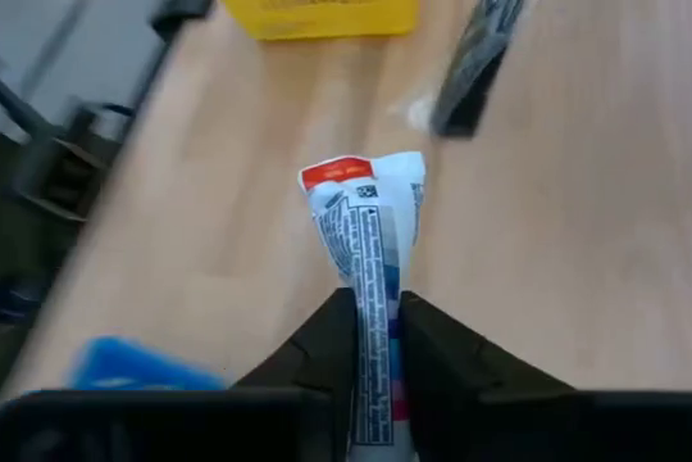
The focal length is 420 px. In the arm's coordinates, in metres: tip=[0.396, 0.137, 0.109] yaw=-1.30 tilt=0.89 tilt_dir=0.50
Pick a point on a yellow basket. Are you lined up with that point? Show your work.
Yellow basket: at (318, 21)
Going straight down, the gripper lands at: (371, 304)
Gap right in the picture ~ -0.040 m
Gap up in the picture ~ 0.227 m
Picture right, in the arm's axes = (cos(yaw), sin(yaw)) = (cos(-1.30), sin(-1.30)) = (0.267, -0.964)
Picture up, in the arm's axes = (-sin(yaw), cos(yaw)) = (0.964, 0.267)
Move = gap right * picture right + gap up * picture up = -0.040 * (0.267, -0.964) + 0.227 * (0.964, 0.267) = (0.208, 0.099) m
Goal = tip + move = (0.396, 0.137) + (0.208, 0.099) = (0.604, 0.236) m
Distance to move = sqrt(0.208**2 + 0.099**2) = 0.230 m
Lined up (within 0.02 m)? 0.230 >= 0.02, so no
